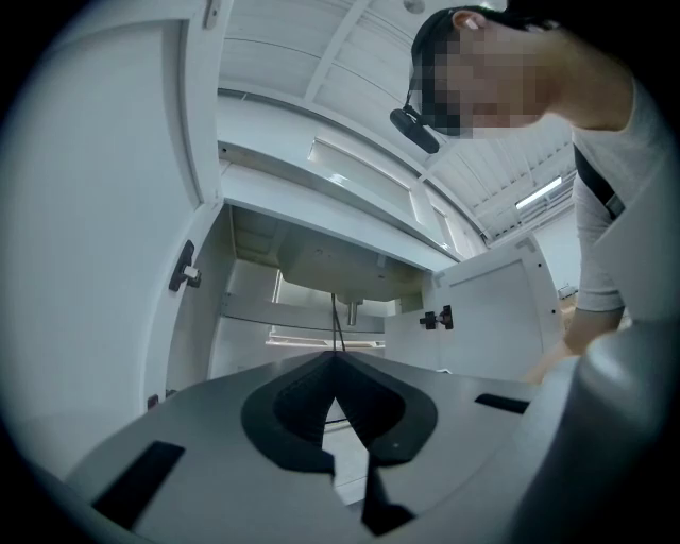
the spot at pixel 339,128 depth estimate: 165.9cm.
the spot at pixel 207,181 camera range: 14.9cm.
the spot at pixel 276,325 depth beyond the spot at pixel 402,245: 18.6cm.
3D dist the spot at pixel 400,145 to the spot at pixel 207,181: 260.9cm.
